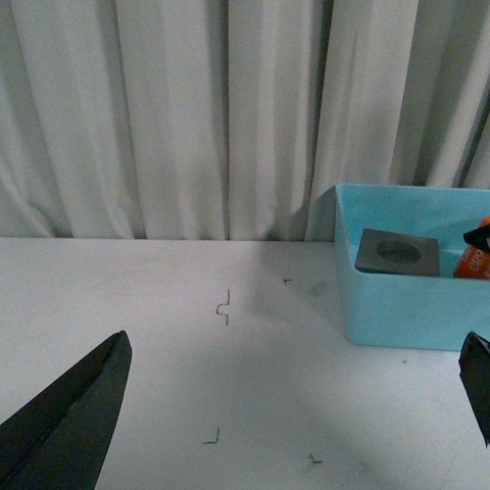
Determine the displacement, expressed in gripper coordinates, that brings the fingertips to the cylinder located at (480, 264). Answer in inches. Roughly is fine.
Right by 10 in, down by 7 in, forward by 12 in
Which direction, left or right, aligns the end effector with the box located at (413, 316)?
Right
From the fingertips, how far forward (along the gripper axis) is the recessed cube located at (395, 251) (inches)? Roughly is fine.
Around 13 in
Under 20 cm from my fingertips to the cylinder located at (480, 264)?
No
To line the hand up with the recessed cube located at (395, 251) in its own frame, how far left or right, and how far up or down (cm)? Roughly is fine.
Right by 16 cm, down by 17 cm
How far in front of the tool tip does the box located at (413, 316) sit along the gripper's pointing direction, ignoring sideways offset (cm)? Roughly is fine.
Around 26 cm
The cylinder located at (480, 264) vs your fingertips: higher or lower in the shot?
Higher
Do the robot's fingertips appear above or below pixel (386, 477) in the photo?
Above
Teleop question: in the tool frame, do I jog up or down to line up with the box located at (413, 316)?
Down
